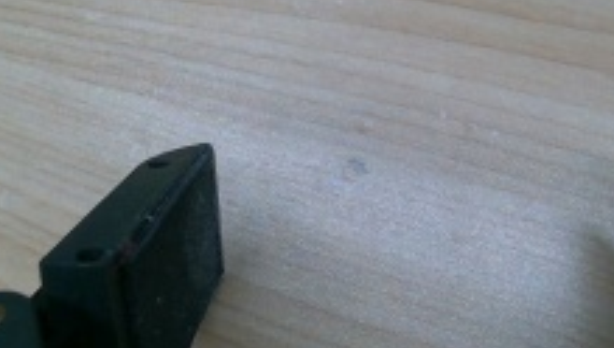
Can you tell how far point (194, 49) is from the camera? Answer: I'd estimate 130 millimetres.
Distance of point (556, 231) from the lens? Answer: Looks like 104 millimetres.
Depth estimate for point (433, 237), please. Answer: Somewhere near 106 millimetres.
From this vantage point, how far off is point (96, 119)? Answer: That's 124 millimetres.
